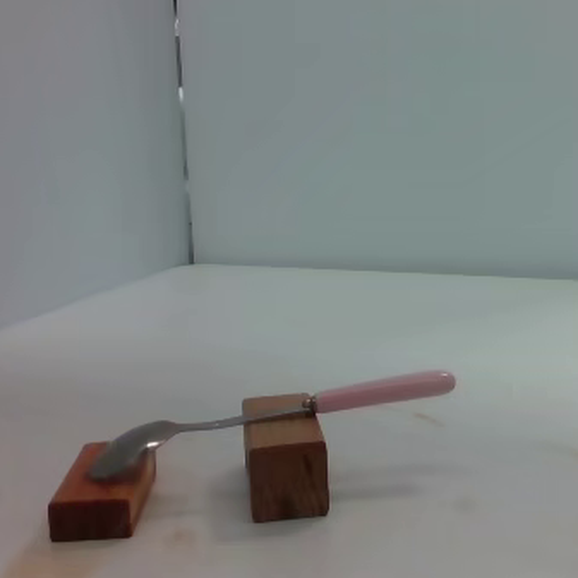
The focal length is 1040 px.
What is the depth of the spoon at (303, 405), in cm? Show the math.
Actual size ~ 14.4 cm
Edge pixels: (95, 460), (442, 370)
Apparent size = sqrt((442 - 95)**2 + (460 - 370)**2) = 358 px
Depth = focal length * actual size / apparent size = 1040 * 14.4 / 358 = 41.8 cm
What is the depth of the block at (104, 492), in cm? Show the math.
Actual size ~ 3.6 cm
Edge pixels: (55, 492), (148, 492)
Apparent size = 148 - 55 = 93 px
Depth = focal length * actual size / apparent size = 1040 * 3.6 / 93 = 40.3 cm
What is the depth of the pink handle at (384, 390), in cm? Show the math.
Actual size ~ 5.8 cm
Edge pixels: (314, 401), (453, 380)
Apparent size = sqrt((453 - 314)**2 + (401 - 380)**2) = 141 px
Depth = focal length * actual size / apparent size = 1040 * 5.8 / 141 = 42.8 cm
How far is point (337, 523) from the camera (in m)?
0.392
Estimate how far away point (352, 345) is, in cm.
64.1
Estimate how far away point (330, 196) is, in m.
0.872
